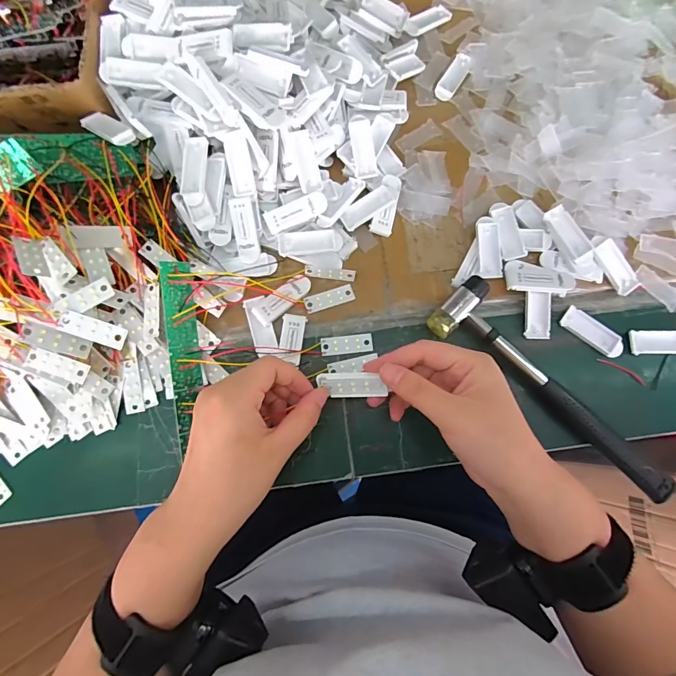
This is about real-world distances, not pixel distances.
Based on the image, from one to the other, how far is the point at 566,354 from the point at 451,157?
218 millimetres

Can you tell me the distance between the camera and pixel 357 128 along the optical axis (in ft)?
1.172

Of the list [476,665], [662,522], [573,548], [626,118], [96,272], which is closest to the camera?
[476,665]

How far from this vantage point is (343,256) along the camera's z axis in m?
0.363

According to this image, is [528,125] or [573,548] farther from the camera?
[528,125]

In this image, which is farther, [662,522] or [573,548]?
[662,522]

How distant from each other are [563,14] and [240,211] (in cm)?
39.5

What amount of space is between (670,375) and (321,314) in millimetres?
318

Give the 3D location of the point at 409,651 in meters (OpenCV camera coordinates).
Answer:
(0.038, 0.166, 0.205)

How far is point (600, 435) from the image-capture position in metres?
0.319

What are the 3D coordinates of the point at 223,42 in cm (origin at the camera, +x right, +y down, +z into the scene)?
(-9.2, -23.8, 31.3)

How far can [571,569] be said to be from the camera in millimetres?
248

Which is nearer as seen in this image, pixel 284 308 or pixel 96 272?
pixel 96 272

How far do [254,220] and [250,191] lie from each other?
26 mm

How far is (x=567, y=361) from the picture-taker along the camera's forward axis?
0.346 m

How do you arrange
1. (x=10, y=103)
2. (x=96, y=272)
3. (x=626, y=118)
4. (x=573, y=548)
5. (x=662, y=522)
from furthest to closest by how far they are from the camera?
(x=662, y=522) → (x=626, y=118) → (x=10, y=103) → (x=96, y=272) → (x=573, y=548)

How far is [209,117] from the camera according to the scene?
326mm

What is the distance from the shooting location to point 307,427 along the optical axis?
27.1 centimetres

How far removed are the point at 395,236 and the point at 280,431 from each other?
21.7cm

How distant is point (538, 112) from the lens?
37.0 centimetres

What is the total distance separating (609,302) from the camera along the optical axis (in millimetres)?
360

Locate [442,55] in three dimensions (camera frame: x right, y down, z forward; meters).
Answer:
(0.111, -0.298, 0.410)

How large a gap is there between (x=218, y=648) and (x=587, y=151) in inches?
19.55
